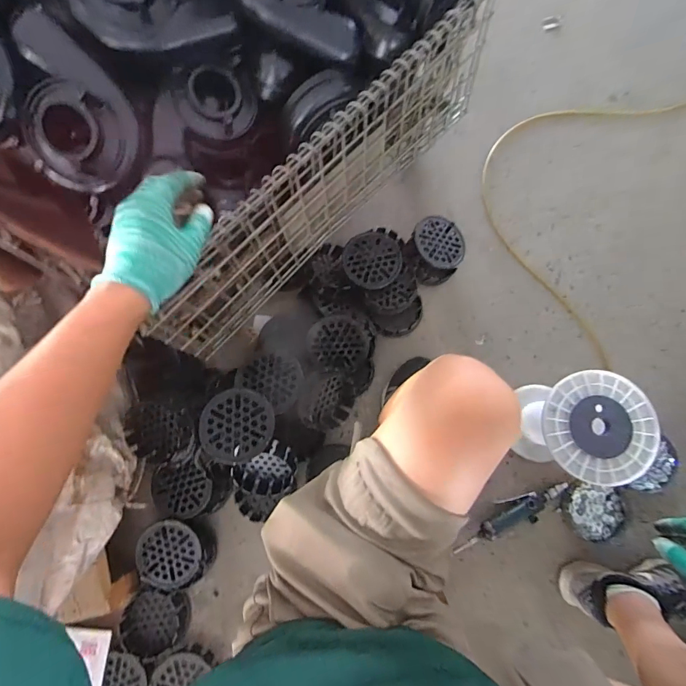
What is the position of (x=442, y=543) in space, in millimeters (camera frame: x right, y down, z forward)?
(110, 221, 408)

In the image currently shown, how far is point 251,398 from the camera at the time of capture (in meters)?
0.70

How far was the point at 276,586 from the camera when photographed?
1.422 ft

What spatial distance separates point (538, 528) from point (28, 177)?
1036 millimetres

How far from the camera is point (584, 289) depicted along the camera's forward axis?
893 millimetres

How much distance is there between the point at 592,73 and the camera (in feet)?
3.21

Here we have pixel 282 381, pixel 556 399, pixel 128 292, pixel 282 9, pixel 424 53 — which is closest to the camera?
pixel 128 292

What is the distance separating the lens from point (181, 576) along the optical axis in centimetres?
75.8

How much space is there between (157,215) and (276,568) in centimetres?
40.6

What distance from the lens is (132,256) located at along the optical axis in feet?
1.11

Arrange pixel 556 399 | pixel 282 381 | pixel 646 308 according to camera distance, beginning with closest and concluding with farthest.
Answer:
pixel 556 399, pixel 282 381, pixel 646 308

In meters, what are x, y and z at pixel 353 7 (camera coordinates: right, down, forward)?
(0.017, -0.572, 0.631)

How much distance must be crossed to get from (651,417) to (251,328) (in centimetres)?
80.8

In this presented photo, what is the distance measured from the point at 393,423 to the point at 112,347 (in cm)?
28.3

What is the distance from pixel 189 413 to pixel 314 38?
2.141 ft

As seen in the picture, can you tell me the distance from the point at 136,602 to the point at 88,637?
0.10m

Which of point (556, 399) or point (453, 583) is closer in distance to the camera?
point (556, 399)

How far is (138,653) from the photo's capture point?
750 mm

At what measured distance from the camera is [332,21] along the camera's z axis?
1.781 ft

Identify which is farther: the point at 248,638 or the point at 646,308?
the point at 646,308

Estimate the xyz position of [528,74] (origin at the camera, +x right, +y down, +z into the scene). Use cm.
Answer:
(55.1, -80.0, 110.1)

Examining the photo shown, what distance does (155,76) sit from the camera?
54.1cm

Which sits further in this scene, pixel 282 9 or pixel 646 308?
pixel 646 308
